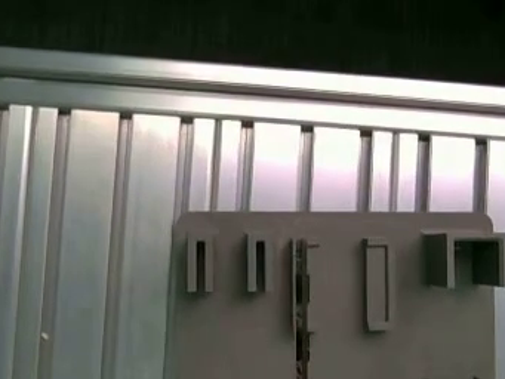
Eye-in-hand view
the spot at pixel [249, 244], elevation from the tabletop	2.6 cm.
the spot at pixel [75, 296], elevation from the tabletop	0.0 cm.
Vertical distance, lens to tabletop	38.2 cm.
